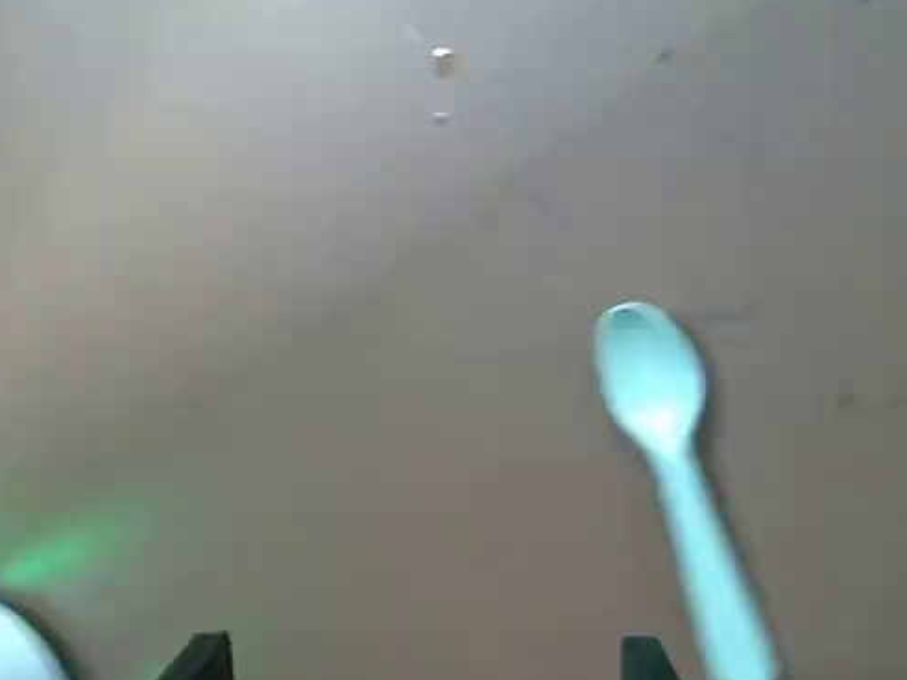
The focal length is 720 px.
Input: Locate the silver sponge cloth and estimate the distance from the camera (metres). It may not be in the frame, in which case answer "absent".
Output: absent
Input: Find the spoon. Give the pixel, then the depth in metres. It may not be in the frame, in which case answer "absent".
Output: (680, 485), 0.26 m
